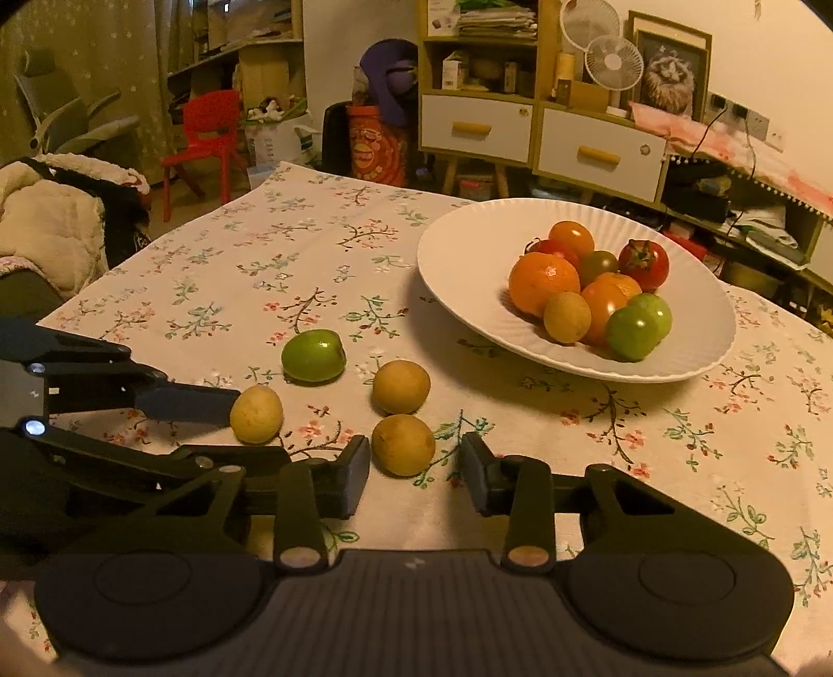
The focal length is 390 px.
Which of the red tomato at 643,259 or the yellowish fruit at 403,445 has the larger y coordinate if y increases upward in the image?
The red tomato

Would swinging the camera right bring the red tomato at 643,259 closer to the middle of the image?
Yes

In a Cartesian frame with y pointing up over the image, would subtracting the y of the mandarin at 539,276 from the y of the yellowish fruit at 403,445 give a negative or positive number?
Negative

